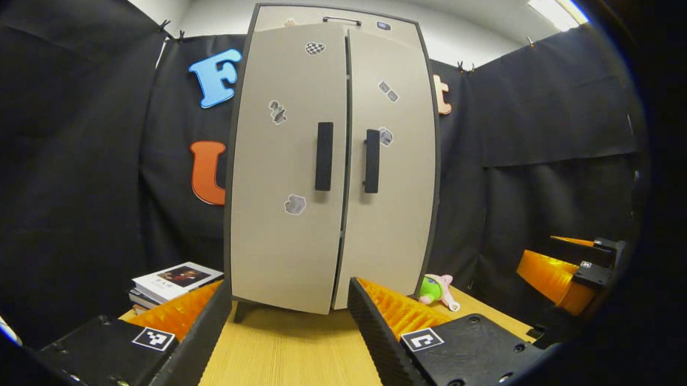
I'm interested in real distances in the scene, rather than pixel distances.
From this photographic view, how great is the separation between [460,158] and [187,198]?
133.3cm

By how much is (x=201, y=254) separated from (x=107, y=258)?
42.8 cm

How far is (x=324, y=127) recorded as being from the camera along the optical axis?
428 millimetres

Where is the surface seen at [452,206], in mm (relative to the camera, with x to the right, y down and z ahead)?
(575, 84, 1150)

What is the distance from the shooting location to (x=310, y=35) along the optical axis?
0.418m

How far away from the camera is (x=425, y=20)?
1.238 meters

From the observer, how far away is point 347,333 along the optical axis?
53.6 cm

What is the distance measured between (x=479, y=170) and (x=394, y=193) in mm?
950

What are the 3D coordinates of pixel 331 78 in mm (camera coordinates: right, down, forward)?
(-15, -261, 427)

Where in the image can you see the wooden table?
(285, 377)

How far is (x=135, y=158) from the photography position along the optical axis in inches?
26.78

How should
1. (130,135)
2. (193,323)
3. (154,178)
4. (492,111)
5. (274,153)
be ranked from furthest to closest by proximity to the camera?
(492,111), (154,178), (130,135), (274,153), (193,323)

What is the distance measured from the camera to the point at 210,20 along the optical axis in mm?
854

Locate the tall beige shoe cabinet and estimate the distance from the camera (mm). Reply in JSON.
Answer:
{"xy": [285, 221], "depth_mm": 442}

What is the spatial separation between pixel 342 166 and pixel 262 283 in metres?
0.320

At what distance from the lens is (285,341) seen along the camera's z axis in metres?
0.471

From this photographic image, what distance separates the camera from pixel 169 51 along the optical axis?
0.718m

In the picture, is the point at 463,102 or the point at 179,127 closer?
the point at 179,127

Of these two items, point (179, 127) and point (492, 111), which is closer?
point (179, 127)
